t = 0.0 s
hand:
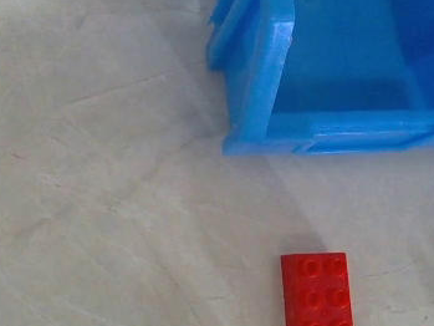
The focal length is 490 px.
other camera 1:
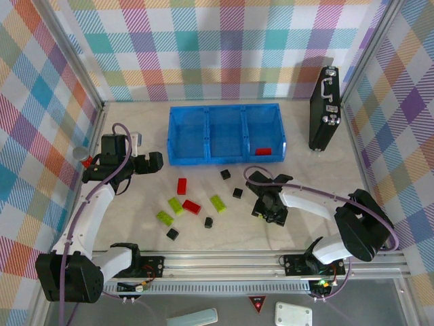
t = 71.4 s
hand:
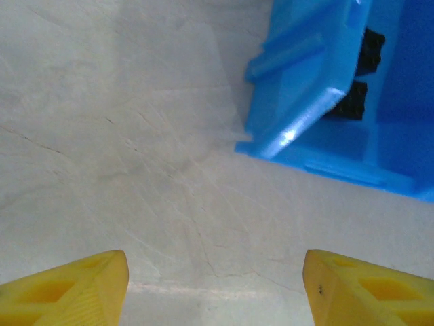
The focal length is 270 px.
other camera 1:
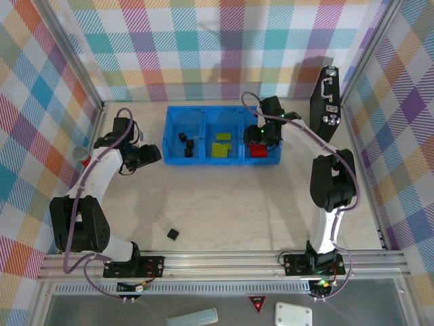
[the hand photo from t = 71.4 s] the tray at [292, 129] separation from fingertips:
0.081 m
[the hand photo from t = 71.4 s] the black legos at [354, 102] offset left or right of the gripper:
0.119 m right
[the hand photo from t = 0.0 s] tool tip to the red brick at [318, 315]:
0.185 m
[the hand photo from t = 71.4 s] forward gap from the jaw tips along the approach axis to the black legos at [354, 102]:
0.155 m
